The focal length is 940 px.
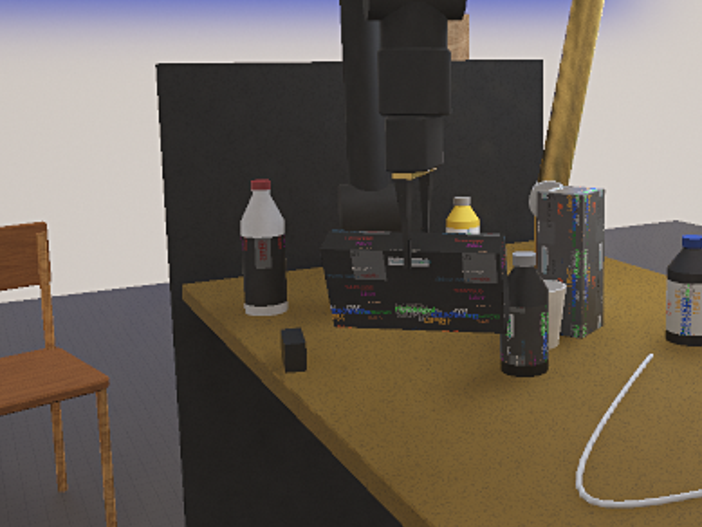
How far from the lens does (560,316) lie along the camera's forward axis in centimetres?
125.1

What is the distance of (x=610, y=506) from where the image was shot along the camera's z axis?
816mm

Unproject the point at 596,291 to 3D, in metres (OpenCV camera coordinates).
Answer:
(0.348, 0.041, 1.313)

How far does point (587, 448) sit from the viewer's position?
92.7 centimetres

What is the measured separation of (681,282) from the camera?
1.223 m

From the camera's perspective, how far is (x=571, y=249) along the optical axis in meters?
1.274

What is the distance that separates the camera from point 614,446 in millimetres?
941

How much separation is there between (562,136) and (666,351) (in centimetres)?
36.7

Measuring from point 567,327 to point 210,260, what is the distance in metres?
0.725

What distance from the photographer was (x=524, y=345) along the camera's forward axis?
45.08 inches

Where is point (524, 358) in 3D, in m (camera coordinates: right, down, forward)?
(0.212, 0.118, 1.149)

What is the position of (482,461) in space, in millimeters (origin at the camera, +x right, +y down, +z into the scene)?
(130, 195, 930)

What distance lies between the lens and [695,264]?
47.90 inches

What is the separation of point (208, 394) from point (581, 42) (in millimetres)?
943

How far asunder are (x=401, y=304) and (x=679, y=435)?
322 mm

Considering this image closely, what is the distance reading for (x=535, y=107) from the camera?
6.390ft
